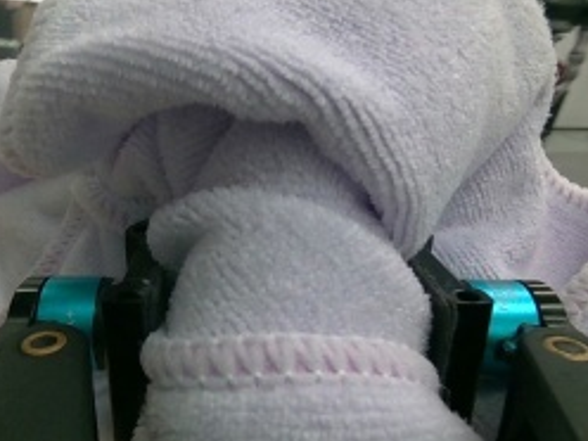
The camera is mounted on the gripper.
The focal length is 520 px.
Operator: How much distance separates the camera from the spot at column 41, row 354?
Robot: Around 6.7 cm.
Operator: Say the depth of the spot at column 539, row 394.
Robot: Close to 7.3 cm.
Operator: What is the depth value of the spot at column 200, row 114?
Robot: It's about 8.6 cm away.
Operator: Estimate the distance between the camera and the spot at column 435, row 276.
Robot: The depth is 9.6 cm.
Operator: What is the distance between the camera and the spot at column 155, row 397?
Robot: Somewhere near 7.2 cm.
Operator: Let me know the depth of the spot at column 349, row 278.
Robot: Somewhere near 7.8 cm.
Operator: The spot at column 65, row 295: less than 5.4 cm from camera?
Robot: No
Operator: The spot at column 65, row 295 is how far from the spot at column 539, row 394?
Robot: roughly 7.3 cm
